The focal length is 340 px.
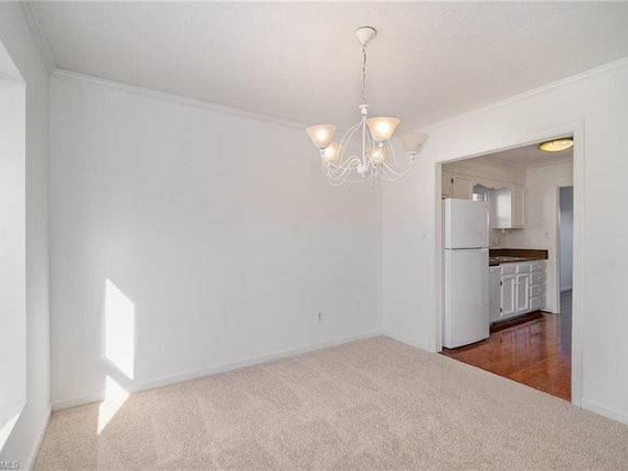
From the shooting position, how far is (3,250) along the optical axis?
1.83m

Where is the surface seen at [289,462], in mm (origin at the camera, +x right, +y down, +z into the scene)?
(-133, 1271, 1905)

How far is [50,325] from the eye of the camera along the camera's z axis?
2.49m

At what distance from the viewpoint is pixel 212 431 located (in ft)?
7.28

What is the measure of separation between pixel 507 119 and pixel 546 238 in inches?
136

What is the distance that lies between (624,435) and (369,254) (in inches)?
104

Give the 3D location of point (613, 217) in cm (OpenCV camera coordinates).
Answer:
(206, -12, 227)

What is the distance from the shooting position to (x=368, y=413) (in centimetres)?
240

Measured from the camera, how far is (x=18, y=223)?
187cm

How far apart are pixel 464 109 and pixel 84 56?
307 cm

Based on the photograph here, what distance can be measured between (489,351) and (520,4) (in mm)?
3266

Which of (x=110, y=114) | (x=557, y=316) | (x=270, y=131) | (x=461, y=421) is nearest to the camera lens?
(x=461, y=421)

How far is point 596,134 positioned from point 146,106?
3.44m

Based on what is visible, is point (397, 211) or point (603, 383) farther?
point (397, 211)

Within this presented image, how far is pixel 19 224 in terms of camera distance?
73.7 inches

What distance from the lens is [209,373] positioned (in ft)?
10.1

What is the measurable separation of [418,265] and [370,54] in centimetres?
232

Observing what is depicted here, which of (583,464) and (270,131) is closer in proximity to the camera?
(583,464)

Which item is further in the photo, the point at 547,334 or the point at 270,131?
the point at 547,334

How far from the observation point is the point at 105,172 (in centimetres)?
268

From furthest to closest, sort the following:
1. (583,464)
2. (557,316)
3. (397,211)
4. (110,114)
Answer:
(557,316) → (397,211) → (110,114) → (583,464)

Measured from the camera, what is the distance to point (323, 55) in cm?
222

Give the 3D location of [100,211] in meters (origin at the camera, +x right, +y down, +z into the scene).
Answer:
(-1.63, -0.19, 2.66)
